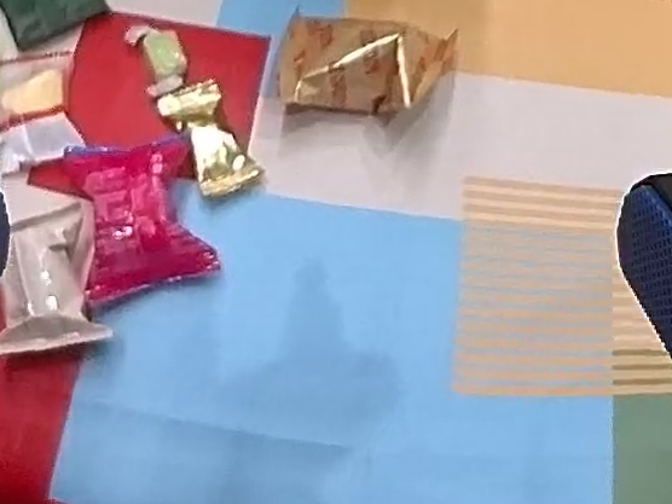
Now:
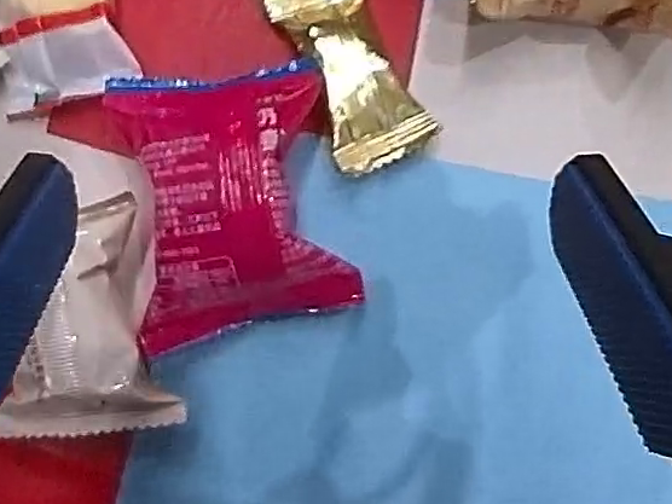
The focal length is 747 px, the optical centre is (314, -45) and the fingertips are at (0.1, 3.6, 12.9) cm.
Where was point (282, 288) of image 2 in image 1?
[171, 262]
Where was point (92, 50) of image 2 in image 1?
[55, 132]
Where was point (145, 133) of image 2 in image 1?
[87, 179]
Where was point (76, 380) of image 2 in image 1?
[49, 310]
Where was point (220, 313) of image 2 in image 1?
[133, 277]
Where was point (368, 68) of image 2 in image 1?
[220, 140]
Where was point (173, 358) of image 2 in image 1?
[105, 305]
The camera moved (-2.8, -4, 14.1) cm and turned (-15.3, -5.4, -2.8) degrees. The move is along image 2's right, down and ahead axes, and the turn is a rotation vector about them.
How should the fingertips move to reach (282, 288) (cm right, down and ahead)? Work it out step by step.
Match in image 1: (171, 262)
Lens distortion: significant, but it mostly cancels in the depth
Corrected for the turn = (171, 262) rotated by (15.3, 5.4, 2.8) degrees = (241, 40)
Shift in y = 40 - 288 = -248 px
Pixels from centre = 40 - (-45) = 85 px
Depth = (focal length * move down - pixels from centre * move ahead) / shift = (747 * (-4) - 85 * 14.1) / (-248) = (-2988 - 1198.5) / (-248) = -4186.5 / (-248) = 16.9 cm
Right of the camera: about -0.8 cm
Down from the camera: about 8.1 cm
Offset = (right, down, depth) - fingertips = (-0.8, 8.1, 16.9) - (0.1, 3.6, 12.9) = (-0.9, 4.5, 4.0) cm
Between the fingers? no
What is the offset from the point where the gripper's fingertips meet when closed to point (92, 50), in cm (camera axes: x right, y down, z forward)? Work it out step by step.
Match in image 1: (55, 132)
Lens distortion: too large to triangulate
Estimated depth: about 20.0 cm
Right of the camera: about -6.2 cm
Down from the camera: about 2.6 cm
Offset = (right, down, depth) - fingertips = (-6.2, 2.6, 20.0) - (0.1, 3.6, 12.9) = (-6.3, -1.0, 7.1) cm
Between the fingers? no
